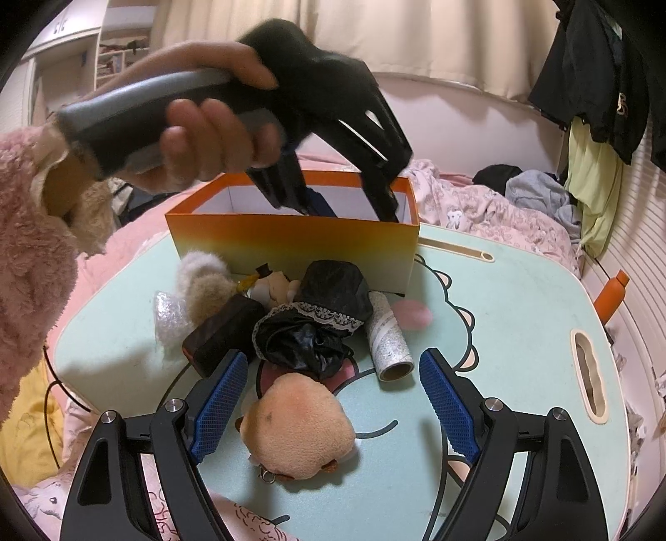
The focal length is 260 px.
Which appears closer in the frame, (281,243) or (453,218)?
(281,243)

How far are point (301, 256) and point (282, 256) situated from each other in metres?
0.018

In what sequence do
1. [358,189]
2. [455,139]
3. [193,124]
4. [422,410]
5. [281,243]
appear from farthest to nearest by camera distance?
[455,139] → [358,189] → [281,243] → [422,410] → [193,124]

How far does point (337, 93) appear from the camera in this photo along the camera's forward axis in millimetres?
108

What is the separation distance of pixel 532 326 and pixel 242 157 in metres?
0.268

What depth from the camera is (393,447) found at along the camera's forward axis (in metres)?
0.123

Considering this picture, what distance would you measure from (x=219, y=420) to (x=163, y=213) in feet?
3.491

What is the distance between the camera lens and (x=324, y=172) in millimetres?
297

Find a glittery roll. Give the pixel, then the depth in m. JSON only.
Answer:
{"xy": [389, 337], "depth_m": 0.160}

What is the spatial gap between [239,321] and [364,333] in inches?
3.60

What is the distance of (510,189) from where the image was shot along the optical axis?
905 millimetres

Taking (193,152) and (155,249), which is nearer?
(193,152)

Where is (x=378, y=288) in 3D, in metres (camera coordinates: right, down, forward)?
(0.038, 0.005, 0.222)

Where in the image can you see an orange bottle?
(610, 300)

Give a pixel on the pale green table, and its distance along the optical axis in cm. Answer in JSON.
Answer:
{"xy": [520, 316], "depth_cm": 20.0}

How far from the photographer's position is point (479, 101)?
87.9 centimetres

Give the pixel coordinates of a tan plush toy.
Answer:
[300, 429]

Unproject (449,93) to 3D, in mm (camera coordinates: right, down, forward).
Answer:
(564, -928, 917)

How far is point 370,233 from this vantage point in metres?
0.189

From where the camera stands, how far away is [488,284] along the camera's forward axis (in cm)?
23.5

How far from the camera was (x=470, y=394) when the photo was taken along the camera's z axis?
7.6cm

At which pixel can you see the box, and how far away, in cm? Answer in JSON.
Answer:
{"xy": [291, 246], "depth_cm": 21.3}

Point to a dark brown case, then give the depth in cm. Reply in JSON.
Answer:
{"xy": [225, 329], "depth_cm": 15.0}
